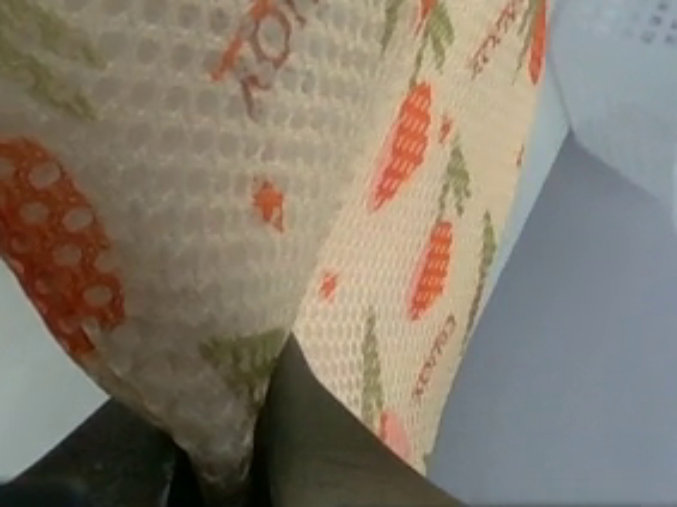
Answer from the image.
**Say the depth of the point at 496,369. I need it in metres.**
0.796 m

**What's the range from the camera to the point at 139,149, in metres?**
0.081 m

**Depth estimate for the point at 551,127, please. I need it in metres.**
0.701 m

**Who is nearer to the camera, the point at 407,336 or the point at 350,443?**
the point at 350,443

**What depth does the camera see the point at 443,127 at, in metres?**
0.172 m

